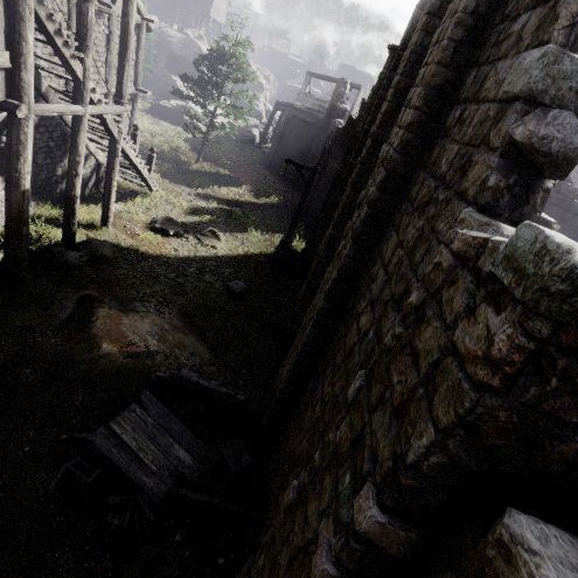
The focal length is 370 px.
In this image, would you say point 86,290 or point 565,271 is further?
point 86,290

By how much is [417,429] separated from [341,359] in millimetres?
3825

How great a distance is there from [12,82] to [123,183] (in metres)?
10.3

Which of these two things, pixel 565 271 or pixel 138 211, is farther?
pixel 138 211

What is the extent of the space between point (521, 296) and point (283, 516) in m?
3.77

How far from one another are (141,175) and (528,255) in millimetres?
17256

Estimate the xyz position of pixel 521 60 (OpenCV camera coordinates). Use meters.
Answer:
(2.19, -2.17, 3.52)

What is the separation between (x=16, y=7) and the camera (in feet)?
24.1

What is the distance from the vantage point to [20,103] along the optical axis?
8.13 meters

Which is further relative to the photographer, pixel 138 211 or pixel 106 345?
pixel 138 211

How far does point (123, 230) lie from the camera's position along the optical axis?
14.9 m

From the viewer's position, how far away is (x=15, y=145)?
867cm

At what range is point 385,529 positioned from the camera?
2309 mm

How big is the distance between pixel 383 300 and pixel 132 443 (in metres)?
5.92

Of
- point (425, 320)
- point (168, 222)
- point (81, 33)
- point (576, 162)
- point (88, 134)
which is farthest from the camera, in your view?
point (168, 222)

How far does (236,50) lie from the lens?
2039cm

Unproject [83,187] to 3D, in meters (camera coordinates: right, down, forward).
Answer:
(-9.06, -4.49, 15.76)

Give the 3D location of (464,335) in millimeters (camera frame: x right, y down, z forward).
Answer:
(940, 245, 2089)

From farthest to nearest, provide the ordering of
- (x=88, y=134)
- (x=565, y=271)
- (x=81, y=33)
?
(x=88, y=134) → (x=81, y=33) → (x=565, y=271)

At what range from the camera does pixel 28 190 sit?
9.42 m

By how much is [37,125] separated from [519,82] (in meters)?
14.0

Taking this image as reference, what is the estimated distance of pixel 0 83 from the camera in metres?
7.79

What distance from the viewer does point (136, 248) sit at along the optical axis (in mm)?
14541
